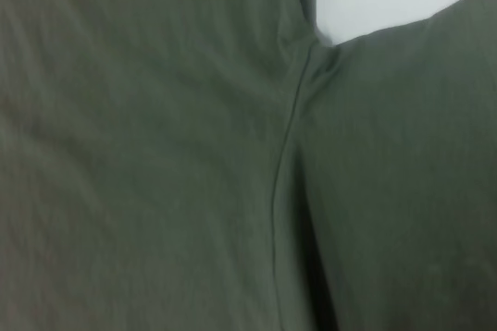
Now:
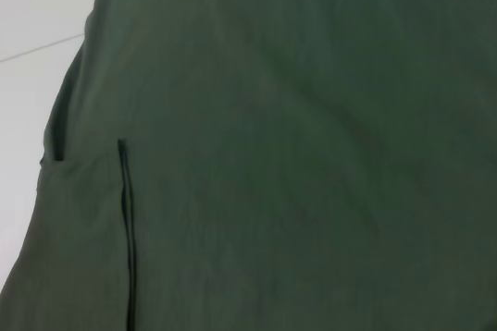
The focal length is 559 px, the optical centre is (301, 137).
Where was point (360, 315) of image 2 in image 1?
[119, 323]
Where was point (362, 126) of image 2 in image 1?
[86, 151]
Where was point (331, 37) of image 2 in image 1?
[46, 74]
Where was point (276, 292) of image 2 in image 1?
[54, 330]
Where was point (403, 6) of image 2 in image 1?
[93, 28]
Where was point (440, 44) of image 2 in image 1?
[126, 56]
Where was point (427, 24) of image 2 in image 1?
[113, 40]
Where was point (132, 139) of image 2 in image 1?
out of view
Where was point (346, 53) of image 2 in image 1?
[60, 86]
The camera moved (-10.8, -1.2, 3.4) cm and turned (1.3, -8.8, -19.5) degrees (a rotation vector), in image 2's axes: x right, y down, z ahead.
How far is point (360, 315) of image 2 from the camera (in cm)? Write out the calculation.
Same point in image 1: (119, 323)
Lens distortion: small
Corrected for the turn = (119, 323) rotated by (-1.3, 8.8, 19.5) degrees = (157, 274)
Disparity in x = 157 - 360 = -203 px
Pixels from centre = 157 - 301 = -144 px
Depth = (focal length * move right - pixels from centre * move ahead) / disparity = (559 * (-10.8) - (-144) * 3.4) / (-203) = (-6037.2 - (-489.6)) / (-203) = -5547.6 / (-203) = 27.3 cm
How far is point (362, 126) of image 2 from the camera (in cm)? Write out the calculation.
Same point in image 1: (86, 151)
Lens distortion: small
Corrected for the turn = (86, 151) rotated by (-1.3, 8.8, 19.5) degrees = (183, 107)
Disparity in x = 183 - 362 = -179 px
Pixels from centre = 183 - 301 = -118 px
Depth = (focal length * move right - pixels from centre * move ahead) / disparity = (559 * (-10.8) - (-118) * 3.4) / (-179) = (-6037.2 - (-401.2)) / (-179) = -5636 / (-179) = 31.5 cm
